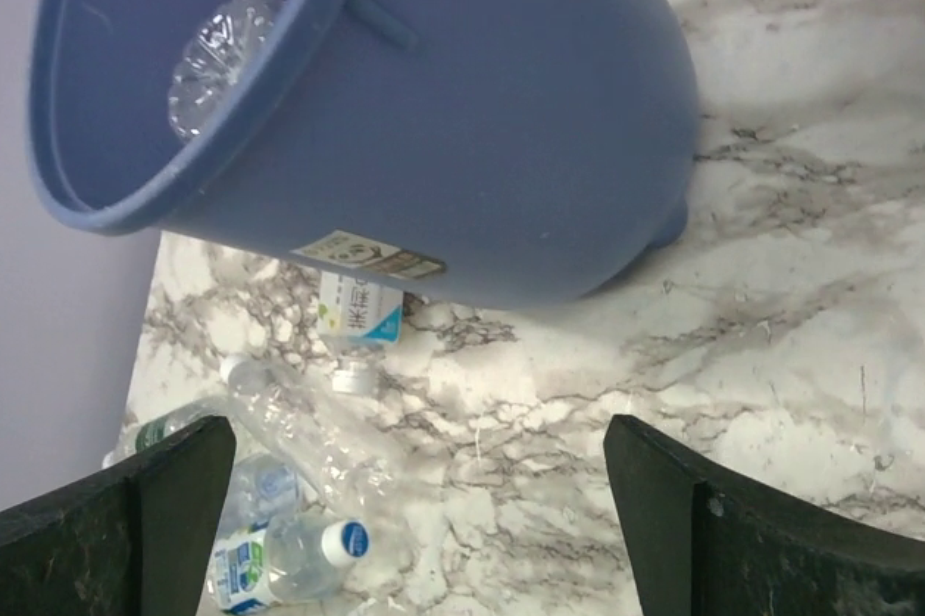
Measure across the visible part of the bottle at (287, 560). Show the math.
Physical size ≈ 6.1 cm
Edges: (277, 516), (296, 601)
Size in pixels = √((296 − 277)² + (601 − 516)²) = 87 px
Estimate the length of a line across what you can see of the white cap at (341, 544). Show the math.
Physical size ≈ 3.3 cm
Edges: (325, 555), (366, 528)
Size in pixels = √((366 − 325)² + (555 − 528)²) = 49 px
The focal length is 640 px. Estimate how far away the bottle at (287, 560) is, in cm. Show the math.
Distance = focal length × physical size ÷ size in pixels = 640 × 6.1 ÷ 87 = 44.9 cm
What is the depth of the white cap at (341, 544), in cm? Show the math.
Distance = focal length × physical size ÷ size in pixels = 640 × 3.3 ÷ 49 = 43.1 cm
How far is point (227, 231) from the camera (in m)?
0.219
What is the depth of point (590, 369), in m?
0.387
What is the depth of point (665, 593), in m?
0.114
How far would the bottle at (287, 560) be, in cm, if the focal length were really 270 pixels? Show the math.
Distance = focal length × physical size ÷ size in pixels = 270 × 6.1 ÷ 87 = 18.9 cm
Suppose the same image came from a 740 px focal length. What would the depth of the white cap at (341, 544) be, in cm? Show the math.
Distance = focal length × physical size ÷ size in pixels = 740 × 3.3 ÷ 49 = 49.8 cm
